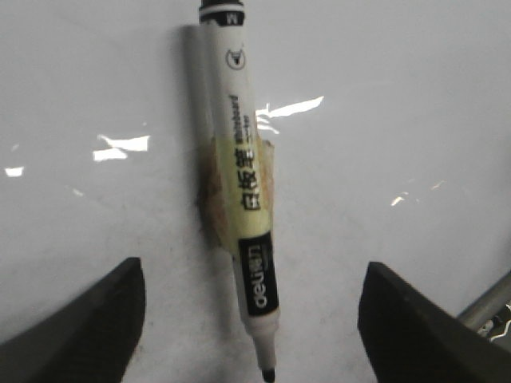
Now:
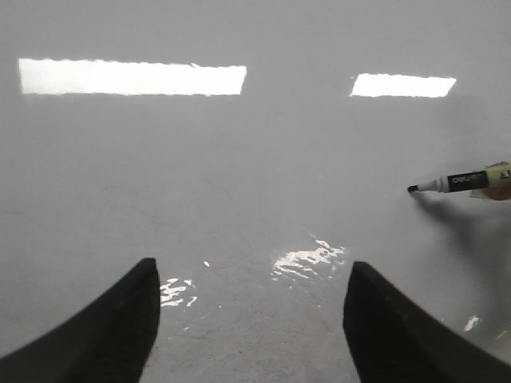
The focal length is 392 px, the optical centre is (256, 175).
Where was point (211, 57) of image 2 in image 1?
out of view
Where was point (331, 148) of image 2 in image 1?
out of view
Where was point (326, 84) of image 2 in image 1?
out of view
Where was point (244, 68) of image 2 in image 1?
out of view
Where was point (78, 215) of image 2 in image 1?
out of view
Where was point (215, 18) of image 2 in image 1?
out of view
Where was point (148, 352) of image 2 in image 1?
on the gripper
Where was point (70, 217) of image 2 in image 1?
out of view
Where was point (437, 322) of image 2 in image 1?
on the gripper
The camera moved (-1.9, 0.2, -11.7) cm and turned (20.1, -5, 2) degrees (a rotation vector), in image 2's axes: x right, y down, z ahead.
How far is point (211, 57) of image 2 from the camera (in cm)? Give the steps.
Same point in image 1: out of view, so can't triangulate
Depth by eye ~ 26.5 cm
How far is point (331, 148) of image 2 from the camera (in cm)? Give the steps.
Same point in image 1: out of view, so can't triangulate
Depth by eye ~ 29.6 cm
